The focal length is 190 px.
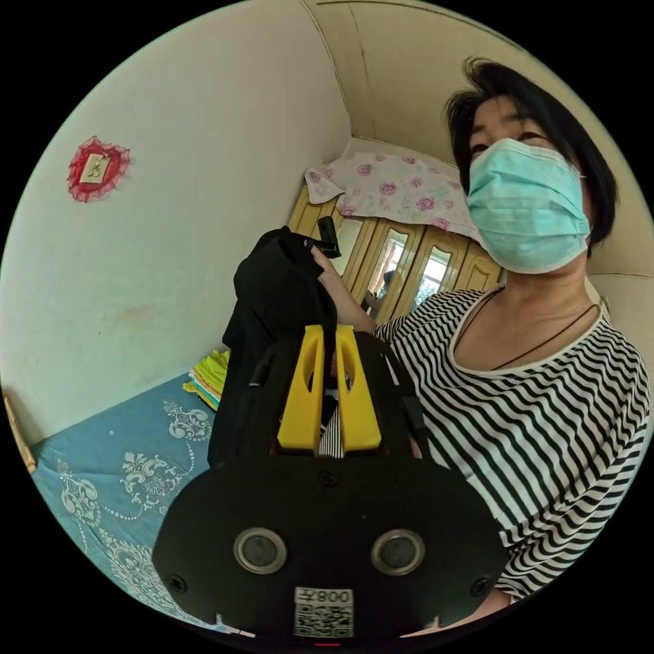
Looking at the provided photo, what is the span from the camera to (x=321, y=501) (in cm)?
4.1

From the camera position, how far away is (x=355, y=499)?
1.62 inches

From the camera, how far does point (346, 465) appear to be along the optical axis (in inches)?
1.96

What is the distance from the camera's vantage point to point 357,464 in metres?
0.05

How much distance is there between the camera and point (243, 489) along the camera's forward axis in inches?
1.64

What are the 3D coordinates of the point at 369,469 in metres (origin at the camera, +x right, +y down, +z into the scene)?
(0.012, 0.042, 0.048)

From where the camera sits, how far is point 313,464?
0.05m

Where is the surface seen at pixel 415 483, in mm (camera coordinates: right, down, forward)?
(26, 46, 43)

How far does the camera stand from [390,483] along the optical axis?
0.146 ft

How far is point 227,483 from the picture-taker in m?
0.04

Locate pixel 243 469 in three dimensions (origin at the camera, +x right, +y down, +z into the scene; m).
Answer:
(-0.026, 0.043, 0.047)

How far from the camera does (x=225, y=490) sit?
4.0 cm
